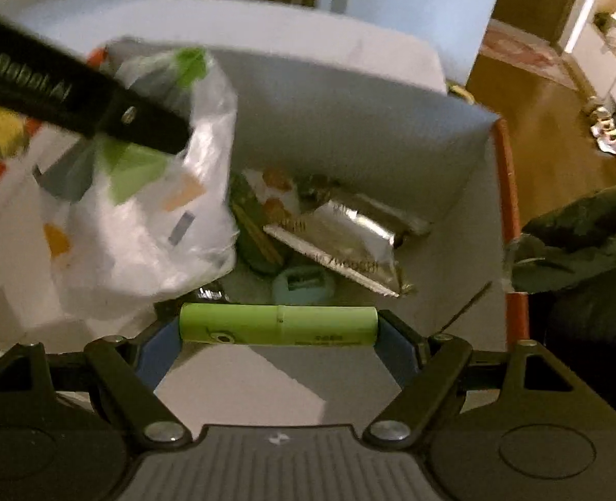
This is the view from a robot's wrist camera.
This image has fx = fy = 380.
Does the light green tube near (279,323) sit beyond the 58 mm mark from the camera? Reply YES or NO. YES.
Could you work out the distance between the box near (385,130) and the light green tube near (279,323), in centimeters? About 17.0 cm apart.
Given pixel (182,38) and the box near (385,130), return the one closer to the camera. The box near (385,130), by the look of it.
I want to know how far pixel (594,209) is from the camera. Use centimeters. Maybe 48.3 cm.
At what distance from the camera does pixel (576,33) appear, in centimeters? 193.2 cm from the camera.
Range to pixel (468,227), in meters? Approximately 0.232 m.
